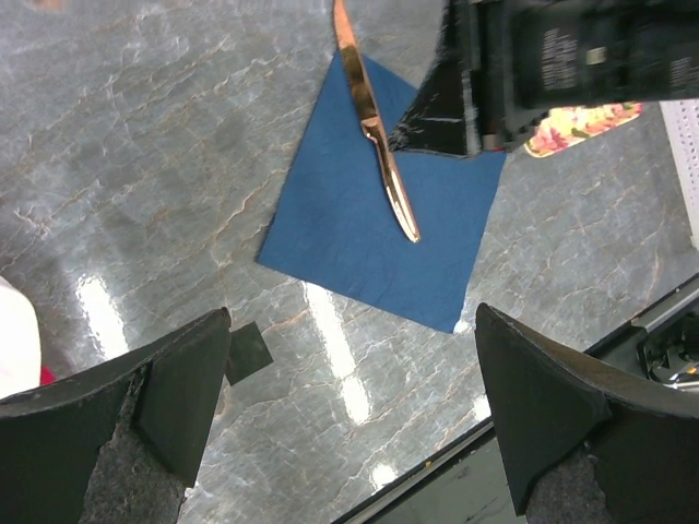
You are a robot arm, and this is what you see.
[request] Find the distance between pixel (105, 245) and the camera. I need it in mm. A rough figure will do. Number only.
[reply] 286
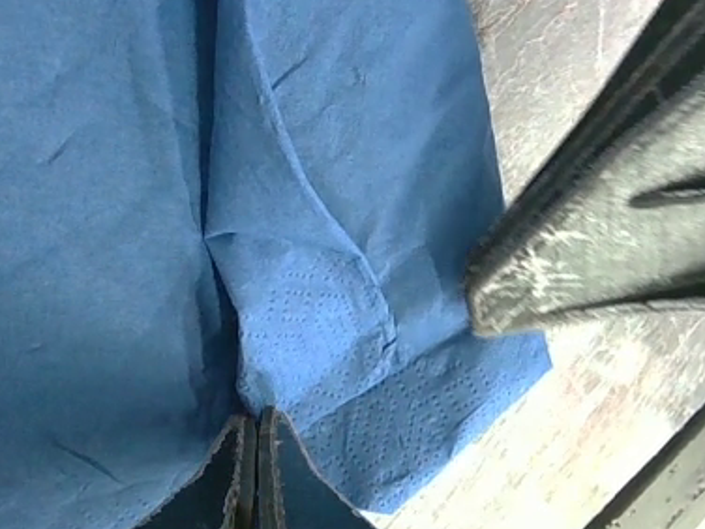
[request] Find the distance between pixel (240, 160) and the camera. I need it in mm. A rough figure will do. Number only.
[reply] 125
